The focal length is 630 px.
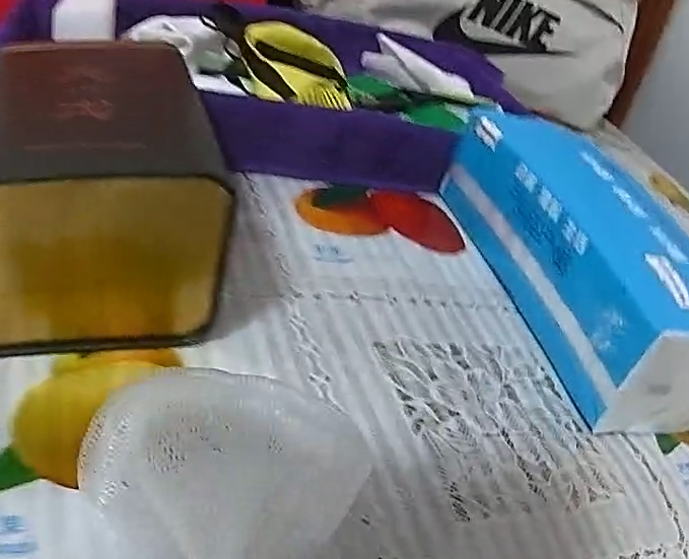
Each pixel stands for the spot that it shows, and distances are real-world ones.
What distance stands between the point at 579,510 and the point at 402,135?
0.191 metres

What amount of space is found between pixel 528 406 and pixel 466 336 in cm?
3.8

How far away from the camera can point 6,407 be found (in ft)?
0.509

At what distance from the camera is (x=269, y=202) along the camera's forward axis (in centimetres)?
27.7

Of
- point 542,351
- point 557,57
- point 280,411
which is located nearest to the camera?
point 280,411

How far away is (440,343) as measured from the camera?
23.3 centimetres

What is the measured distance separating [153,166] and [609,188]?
0.198m

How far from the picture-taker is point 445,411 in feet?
0.669

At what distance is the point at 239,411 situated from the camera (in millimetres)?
154

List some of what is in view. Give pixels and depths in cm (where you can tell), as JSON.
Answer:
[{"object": "grey Nike bag", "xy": [470, 5], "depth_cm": 48.2}, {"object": "white mesh pouch", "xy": [236, 462]}, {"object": "yellow pouch", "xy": [287, 56]}, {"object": "blue tissue pack", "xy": [592, 249], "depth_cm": 22.4}, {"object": "purple towel", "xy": [318, 142], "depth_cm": 29.3}]

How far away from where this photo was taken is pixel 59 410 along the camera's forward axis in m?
0.159

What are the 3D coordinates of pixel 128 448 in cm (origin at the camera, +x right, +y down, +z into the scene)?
(-5.1, 3.9, 13.7)

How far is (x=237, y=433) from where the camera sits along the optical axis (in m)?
0.148

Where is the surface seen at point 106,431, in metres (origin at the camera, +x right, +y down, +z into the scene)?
(-0.058, 0.036, 0.141)

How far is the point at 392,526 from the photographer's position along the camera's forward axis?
0.527 ft

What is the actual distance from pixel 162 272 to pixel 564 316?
0.153 metres

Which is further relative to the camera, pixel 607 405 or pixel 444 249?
pixel 444 249

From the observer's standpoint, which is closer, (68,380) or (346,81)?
(68,380)
